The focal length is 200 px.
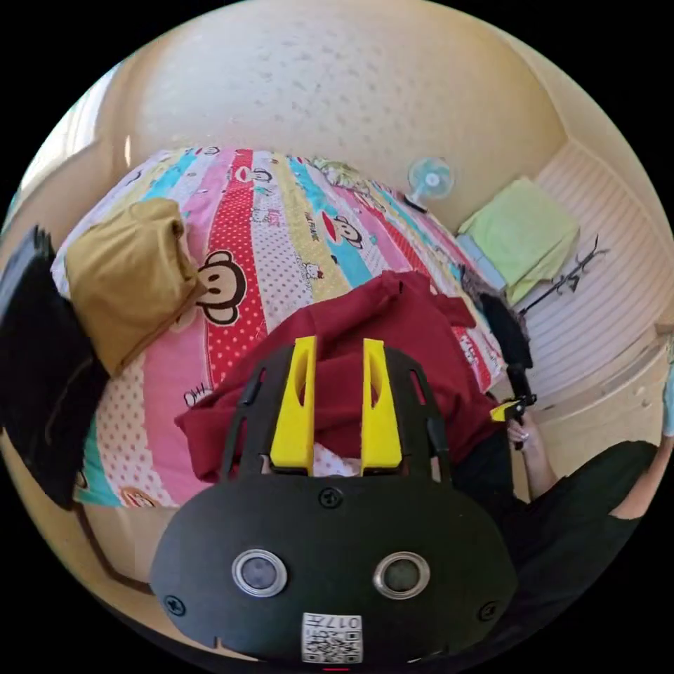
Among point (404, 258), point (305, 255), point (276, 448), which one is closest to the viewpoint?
point (276, 448)

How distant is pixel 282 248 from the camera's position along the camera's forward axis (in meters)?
0.455

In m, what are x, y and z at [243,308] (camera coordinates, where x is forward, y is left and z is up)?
(0.334, 0.173, 0.065)

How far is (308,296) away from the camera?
408mm

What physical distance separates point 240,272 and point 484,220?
2533 mm

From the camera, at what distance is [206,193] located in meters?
0.464

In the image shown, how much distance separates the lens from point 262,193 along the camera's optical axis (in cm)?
56.4

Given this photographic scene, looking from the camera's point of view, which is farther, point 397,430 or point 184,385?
point 184,385

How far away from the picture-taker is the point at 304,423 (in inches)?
2.88

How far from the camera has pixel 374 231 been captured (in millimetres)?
727

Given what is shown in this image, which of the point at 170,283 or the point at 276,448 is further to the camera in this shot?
the point at 170,283

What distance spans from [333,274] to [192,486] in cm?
50.7

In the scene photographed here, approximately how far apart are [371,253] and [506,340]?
0.684m

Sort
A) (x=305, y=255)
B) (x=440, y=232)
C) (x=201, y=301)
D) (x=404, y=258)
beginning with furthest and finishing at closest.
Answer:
1. (x=440, y=232)
2. (x=404, y=258)
3. (x=305, y=255)
4. (x=201, y=301)

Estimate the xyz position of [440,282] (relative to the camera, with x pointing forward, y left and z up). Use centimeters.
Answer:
(73.2, -41.5, 25.3)

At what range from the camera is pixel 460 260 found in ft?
3.349

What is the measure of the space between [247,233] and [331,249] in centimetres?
23.7

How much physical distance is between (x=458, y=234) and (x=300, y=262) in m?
2.398

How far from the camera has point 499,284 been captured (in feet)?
5.371

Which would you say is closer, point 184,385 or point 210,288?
point 184,385

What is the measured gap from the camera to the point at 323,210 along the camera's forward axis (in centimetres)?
64.5

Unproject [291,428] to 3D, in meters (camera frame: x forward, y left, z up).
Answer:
(0.071, 0.019, -0.032)

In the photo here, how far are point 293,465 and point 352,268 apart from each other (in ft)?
1.770
